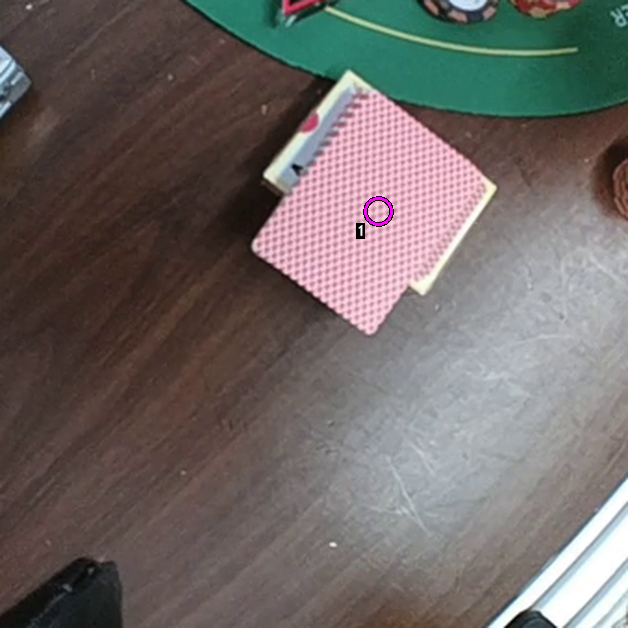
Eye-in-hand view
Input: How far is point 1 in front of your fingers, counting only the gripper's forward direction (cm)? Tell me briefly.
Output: The axial distance from the jaws to point 1 is 19.1cm.
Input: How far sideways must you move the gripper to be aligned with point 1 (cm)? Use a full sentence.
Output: The left/right gap between the gripper fingers and point 1 measures 0.3cm right.
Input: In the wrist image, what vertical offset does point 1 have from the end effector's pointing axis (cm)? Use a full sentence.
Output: In the wrist view, the vertical jog that puts the tool tip in line with point 1 is 0.5cm up.
